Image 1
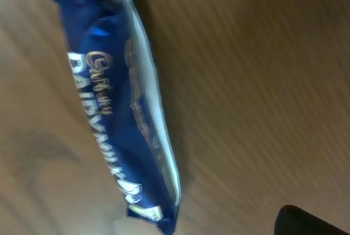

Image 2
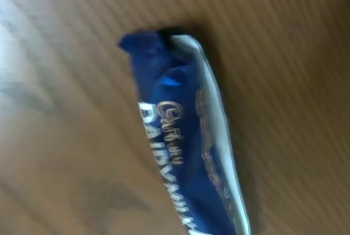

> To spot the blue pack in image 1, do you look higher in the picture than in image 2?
yes
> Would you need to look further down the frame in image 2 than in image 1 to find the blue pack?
yes
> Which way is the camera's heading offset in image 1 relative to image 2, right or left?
right
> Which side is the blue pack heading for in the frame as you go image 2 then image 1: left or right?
left
